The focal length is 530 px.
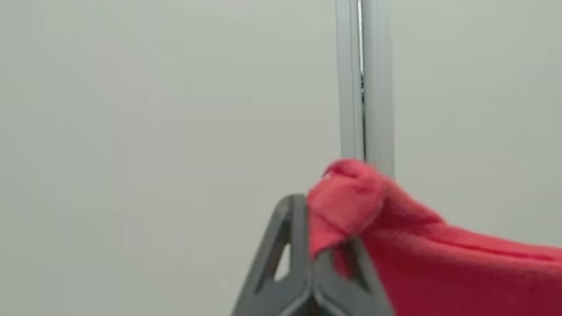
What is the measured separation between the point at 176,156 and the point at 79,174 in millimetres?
118

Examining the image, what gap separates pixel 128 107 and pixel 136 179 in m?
0.09

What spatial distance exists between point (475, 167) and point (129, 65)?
48.2cm

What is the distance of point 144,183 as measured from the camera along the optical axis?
673mm

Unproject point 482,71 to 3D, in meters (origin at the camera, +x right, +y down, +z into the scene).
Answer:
(0.289, -0.124, 0.727)

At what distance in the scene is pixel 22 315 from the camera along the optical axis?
0.65 metres

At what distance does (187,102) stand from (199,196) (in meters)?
0.12

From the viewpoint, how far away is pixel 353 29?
709mm

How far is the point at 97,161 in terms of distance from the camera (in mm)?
667

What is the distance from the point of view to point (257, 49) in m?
0.69

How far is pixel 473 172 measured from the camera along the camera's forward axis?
724mm

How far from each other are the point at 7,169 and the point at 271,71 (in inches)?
13.52

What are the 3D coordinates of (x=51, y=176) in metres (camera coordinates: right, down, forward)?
(-0.275, 0.022, 0.659)

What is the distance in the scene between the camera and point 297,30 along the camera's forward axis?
2.301 feet

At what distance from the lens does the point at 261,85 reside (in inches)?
27.34

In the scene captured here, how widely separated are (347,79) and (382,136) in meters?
0.09

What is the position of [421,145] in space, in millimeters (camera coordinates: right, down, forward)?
(198, -19, 717)

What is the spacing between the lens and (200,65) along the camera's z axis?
2.245 feet
